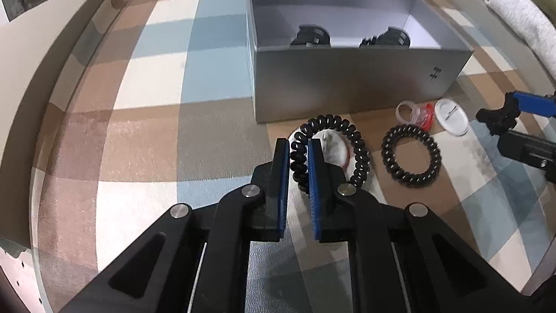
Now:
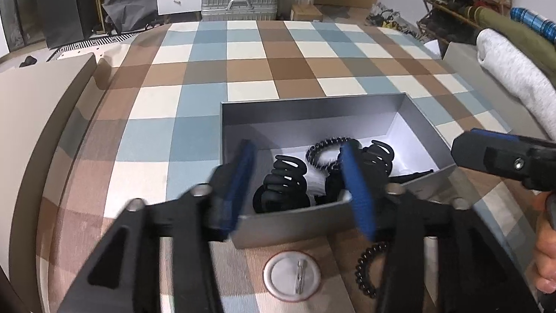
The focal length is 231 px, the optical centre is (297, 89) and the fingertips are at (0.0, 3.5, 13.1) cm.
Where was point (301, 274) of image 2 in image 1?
[326, 149]
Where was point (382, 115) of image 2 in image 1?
[396, 13]
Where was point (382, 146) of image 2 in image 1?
[398, 32]
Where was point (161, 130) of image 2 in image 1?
[180, 29]
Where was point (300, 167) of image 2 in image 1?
[325, 35]
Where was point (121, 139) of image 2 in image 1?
[138, 40]
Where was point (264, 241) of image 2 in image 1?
[285, 112]
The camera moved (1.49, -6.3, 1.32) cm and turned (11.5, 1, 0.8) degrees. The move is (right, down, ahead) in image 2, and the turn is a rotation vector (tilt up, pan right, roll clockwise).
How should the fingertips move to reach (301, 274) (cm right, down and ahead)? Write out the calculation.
Match in image 1: (326, 149)
Lens distortion: too large to triangulate
Depth by eye ≈ 12.5 cm
Right of the camera ≈ 0.2 cm
Down from the camera ≈ 13.1 cm
From the fingertips = (right, down, depth) − fingertips = (0.2, 13.1, 12.5) − (0.0, 3.5, 13.1) = (0.2, 9.6, -0.6) cm
Between the fingers? no
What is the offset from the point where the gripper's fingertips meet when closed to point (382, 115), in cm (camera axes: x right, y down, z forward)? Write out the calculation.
Match in image 1: (396, 13)
Lens distortion: too large to triangulate
Depth by eye ≈ 22.8 cm
Right of the camera ≈ 8.8 cm
Down from the camera ≈ 2.8 cm
From the fingertips = (right, down, depth) − fingertips = (8.8, 2.8, 22.8) − (0.0, 3.5, 13.1) = (8.8, -0.7, 9.7) cm
Between the fingers? no
